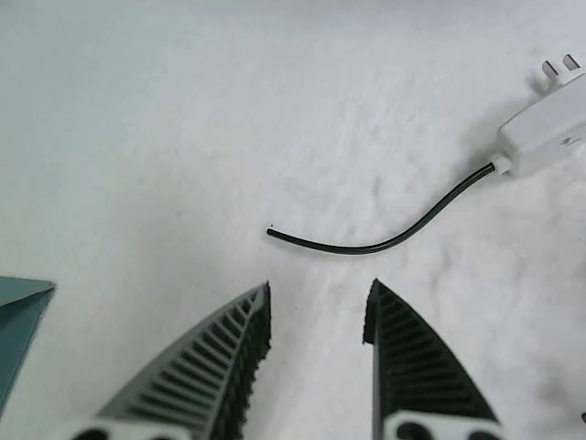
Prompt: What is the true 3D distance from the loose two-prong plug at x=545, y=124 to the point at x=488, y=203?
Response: 38 mm

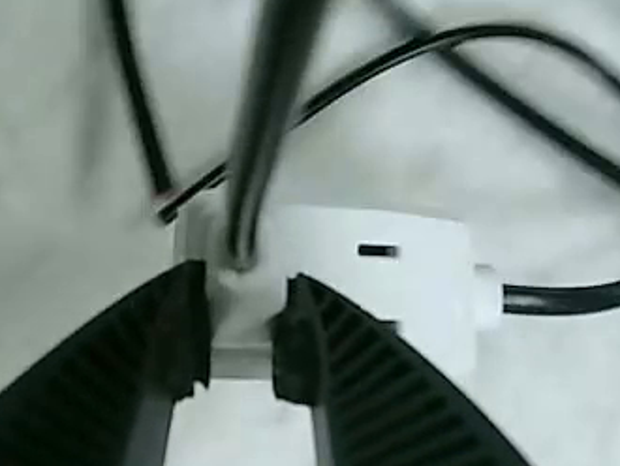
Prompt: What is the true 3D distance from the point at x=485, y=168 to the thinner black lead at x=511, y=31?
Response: 33 mm

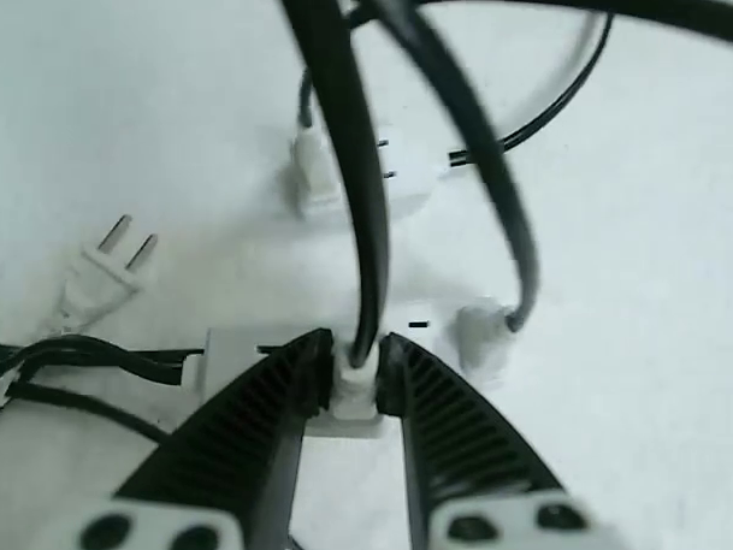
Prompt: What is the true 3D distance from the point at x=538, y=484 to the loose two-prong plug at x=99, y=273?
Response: 164 mm

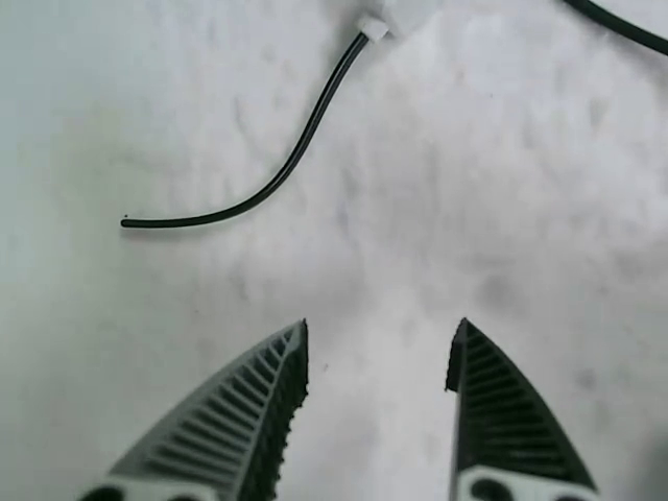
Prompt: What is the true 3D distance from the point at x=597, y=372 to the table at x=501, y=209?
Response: 57 mm

